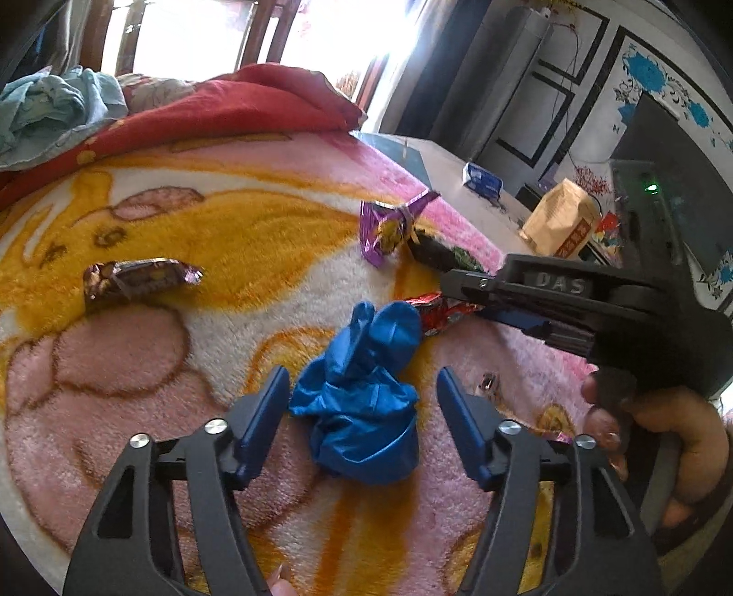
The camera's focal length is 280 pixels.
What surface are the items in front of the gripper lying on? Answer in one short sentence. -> They are lying on a soft, plush blanket with a colorful cartoon-like pattern.
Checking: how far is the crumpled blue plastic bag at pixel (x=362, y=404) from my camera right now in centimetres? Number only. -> 10
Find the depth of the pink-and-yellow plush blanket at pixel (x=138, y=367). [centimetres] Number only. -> 10
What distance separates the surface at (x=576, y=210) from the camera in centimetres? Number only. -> 57
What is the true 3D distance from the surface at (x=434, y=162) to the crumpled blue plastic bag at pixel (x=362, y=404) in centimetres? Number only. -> 109
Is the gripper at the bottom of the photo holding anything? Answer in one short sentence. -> No, its jaws are open and it isn't holding anything.
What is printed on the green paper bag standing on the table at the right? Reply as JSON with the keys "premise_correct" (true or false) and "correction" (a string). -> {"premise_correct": false, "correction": "The paper bag at the right is tan-brown, not green, and it has reddish printing that is too unclear to read."}
